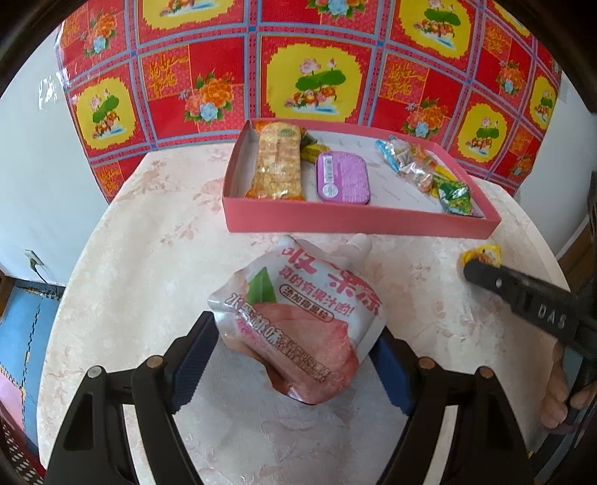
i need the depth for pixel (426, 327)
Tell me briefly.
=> From the viewpoint of this photo, pixel (426, 327) is 130 mm away.
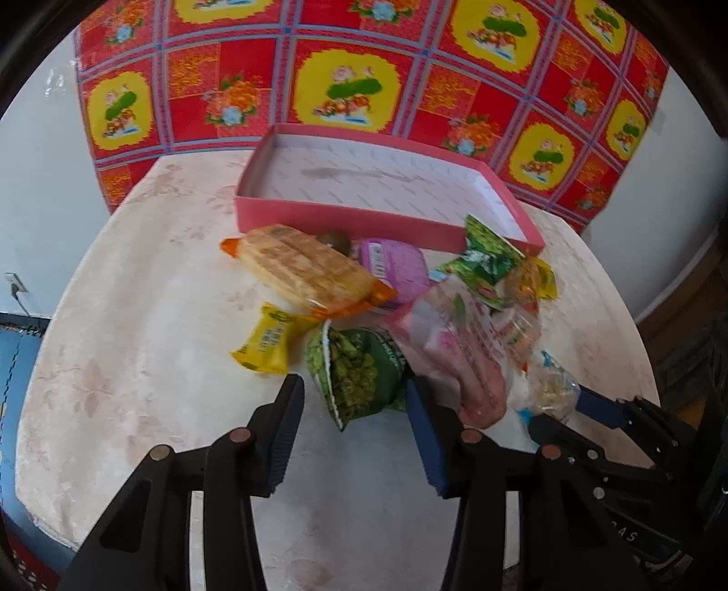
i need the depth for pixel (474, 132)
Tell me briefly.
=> From the viewpoint of this photo, pixel (474, 132) is 280 mm away.
